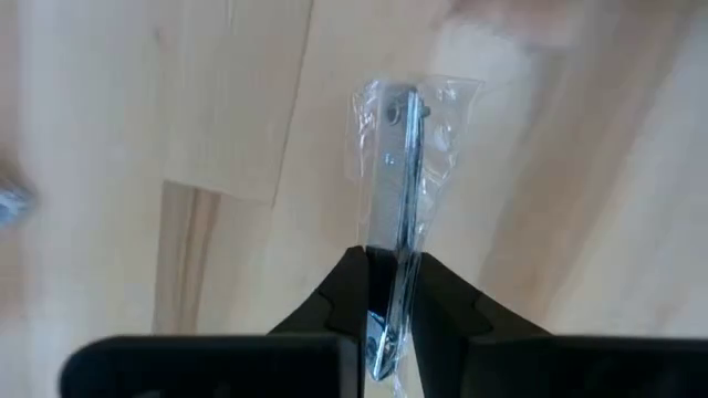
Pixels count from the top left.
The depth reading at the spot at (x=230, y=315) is 154 mm.
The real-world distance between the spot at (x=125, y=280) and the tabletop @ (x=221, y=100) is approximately 87 mm.
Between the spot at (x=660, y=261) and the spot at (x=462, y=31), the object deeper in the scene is the spot at (x=660, y=261).
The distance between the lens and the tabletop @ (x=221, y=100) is 125 mm.
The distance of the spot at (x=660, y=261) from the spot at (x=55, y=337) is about 260 mm.
